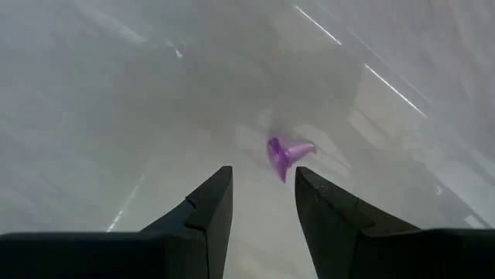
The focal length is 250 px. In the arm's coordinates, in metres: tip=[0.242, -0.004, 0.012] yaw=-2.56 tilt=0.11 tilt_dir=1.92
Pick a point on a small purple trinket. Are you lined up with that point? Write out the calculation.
Small purple trinket: at (286, 153)
Going straight down, the gripper lands at: (267, 161)
Offset right in the picture ≈ 0.009 m
Offset up in the picture ≈ 0.003 m
Picture right, in the arm's axes = (cos(yaw), sin(yaw)) = (cos(-2.56), sin(-2.56)) = (-0.836, -0.549)
Picture up, in the arm's axes = (-sin(yaw), cos(yaw)) = (0.549, -0.836)
Move = offset right × picture right + offset up × picture up = 0.009 × (-0.836, -0.549) + 0.003 × (0.549, -0.836) = (-0.006, -0.007) m
Goal = tip + move = (0.242, -0.004) + (-0.006, -0.007) = (0.236, -0.011) m
Length of the move = √((-0.006)² + (-0.007)²) = 0.009 m
Lined up (within 0.02 m)? 0.009 < 0.02, so yes
